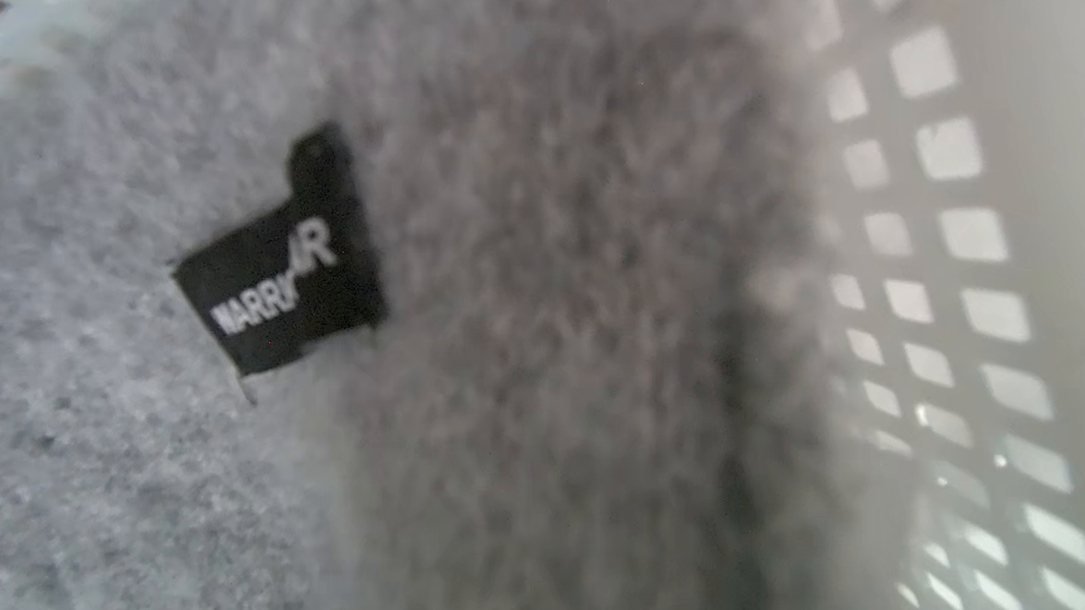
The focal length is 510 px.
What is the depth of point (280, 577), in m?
0.106
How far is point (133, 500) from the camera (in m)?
0.103
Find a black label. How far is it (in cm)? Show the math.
Pixel: (283, 285)
Edges: (187, 297), (365, 219)
Size in pixels = sqrt((365 - 187)^2 + (297 - 219)^2) = 194 px
Actual size ≈ 3.6 cm
Distance from the camera = focal length * actual size / size in pixels = 510 * 3.6 / 194 = 9.5 cm
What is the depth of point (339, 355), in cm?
9.9
